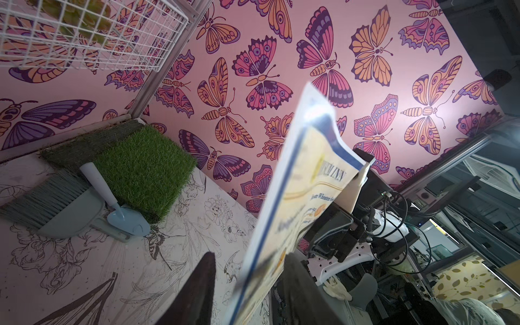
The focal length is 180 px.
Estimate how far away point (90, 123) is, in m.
0.55
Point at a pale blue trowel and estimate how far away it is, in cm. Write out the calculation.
Position in the image: (125, 218)
Opposite edges: (85, 176), (142, 236)
Size in the image = √((142 − 85)² + (236 − 176)²) = 83 px
Actual size ≈ 17.5 cm
Distance = focal length × actual size / size in the image = 180 × 17.5 / 83 = 38.0 cm
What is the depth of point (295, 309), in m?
0.07
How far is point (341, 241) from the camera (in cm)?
27.8
